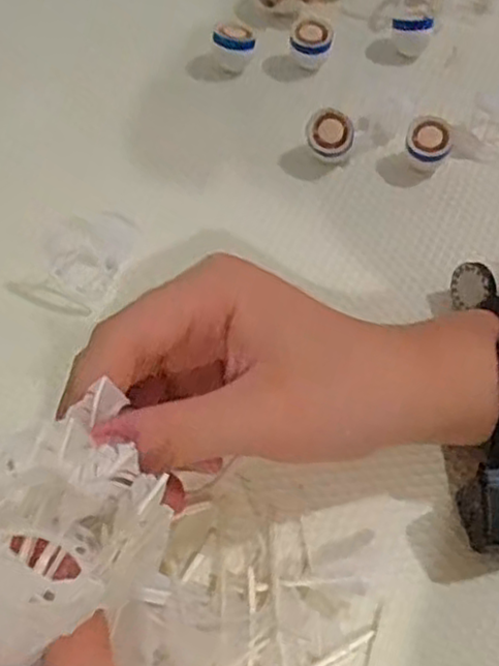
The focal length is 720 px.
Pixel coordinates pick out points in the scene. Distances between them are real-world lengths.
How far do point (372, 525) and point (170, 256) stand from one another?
0.176 metres

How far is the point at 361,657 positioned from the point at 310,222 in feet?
0.755

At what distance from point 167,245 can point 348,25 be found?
0.217 meters

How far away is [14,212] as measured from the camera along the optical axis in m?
0.403

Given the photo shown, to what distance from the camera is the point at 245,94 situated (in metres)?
0.454

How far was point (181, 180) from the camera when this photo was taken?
421mm

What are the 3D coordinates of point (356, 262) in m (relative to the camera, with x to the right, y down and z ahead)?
(0.059, -0.038, 0.389)

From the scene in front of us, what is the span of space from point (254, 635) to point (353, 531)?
6.3cm

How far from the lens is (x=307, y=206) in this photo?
0.410 m

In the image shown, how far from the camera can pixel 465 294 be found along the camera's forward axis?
0.355 meters

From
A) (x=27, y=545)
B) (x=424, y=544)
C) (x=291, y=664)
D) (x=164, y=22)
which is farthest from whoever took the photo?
(x=164, y=22)

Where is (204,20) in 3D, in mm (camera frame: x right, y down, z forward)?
(-29, -213, 517)

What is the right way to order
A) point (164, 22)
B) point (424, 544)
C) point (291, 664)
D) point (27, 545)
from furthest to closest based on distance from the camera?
1. point (164, 22)
2. point (424, 544)
3. point (291, 664)
4. point (27, 545)

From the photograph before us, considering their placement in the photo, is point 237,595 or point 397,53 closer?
point 237,595

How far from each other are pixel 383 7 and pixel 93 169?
0.786 ft

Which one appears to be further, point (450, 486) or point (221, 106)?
point (221, 106)

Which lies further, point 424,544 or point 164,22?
point 164,22

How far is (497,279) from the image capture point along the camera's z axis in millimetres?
351

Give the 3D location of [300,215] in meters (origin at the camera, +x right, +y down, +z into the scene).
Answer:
(0.029, -0.065, 0.406)

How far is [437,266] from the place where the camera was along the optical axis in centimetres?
38.6

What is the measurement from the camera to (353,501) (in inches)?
12.16

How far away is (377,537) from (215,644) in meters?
0.081

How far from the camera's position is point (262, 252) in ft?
1.293
